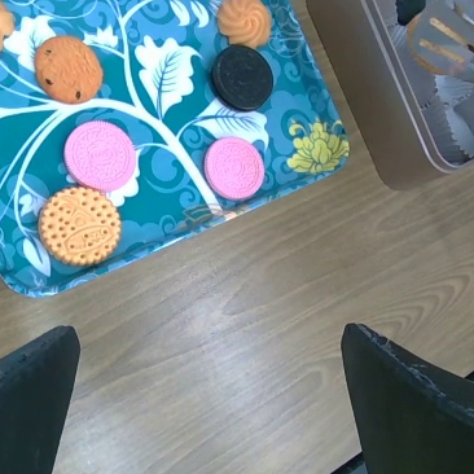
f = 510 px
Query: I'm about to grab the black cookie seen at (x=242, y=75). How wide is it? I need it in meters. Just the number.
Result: 0.045
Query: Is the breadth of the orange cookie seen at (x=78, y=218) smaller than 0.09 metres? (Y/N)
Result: Y.
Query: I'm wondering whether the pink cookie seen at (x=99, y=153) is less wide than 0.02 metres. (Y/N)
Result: N.
